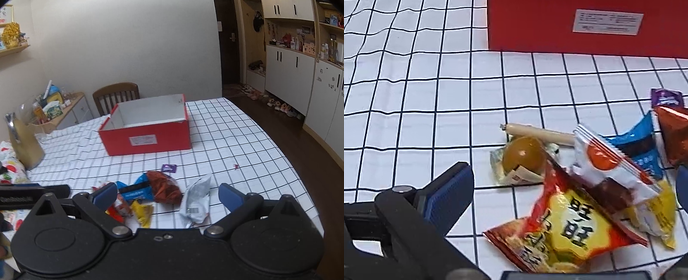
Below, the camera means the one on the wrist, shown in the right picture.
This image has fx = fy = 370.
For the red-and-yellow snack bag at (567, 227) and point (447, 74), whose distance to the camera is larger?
Between point (447, 74) and the red-and-yellow snack bag at (567, 227), the one that lies farther from the camera is point (447, 74).
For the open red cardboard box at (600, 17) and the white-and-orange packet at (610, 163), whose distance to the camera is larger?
Between the white-and-orange packet at (610, 163) and the open red cardboard box at (600, 17), the one that lies farther from the camera is the open red cardboard box.
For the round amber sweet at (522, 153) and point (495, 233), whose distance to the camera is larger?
Between point (495, 233) and the round amber sweet at (522, 153), the one that lies farther from the camera is the round amber sweet at (522, 153).
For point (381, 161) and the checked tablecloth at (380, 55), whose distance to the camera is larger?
Between the checked tablecloth at (380, 55) and point (381, 161), the one that lies farther from the camera is the checked tablecloth at (380, 55).
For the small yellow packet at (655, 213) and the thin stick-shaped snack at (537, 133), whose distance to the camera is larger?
Between the thin stick-shaped snack at (537, 133) and the small yellow packet at (655, 213), the one that lies farther from the camera is the thin stick-shaped snack.
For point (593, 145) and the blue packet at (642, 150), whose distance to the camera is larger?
Between the blue packet at (642, 150) and point (593, 145), the one that lies farther from the camera is the blue packet at (642, 150).
